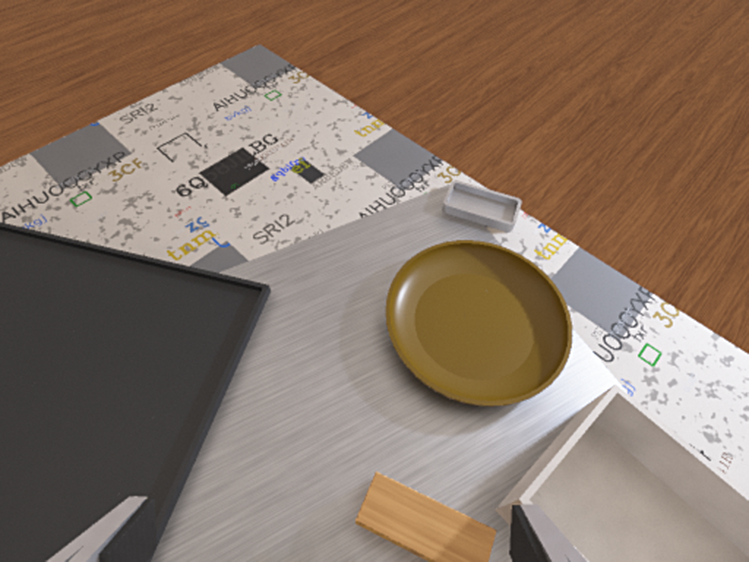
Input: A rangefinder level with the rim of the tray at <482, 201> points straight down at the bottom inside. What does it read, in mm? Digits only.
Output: 8
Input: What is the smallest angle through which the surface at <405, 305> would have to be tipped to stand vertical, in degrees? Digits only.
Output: 67
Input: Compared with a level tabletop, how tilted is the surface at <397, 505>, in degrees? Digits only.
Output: 0
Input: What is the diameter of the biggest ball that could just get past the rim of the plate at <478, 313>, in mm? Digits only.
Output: 140
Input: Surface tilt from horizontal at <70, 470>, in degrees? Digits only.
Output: 0
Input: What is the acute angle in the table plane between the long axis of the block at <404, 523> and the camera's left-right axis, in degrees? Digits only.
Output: 24
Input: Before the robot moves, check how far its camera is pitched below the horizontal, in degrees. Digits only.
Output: 57
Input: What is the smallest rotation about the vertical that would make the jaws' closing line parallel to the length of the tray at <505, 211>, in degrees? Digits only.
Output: 20
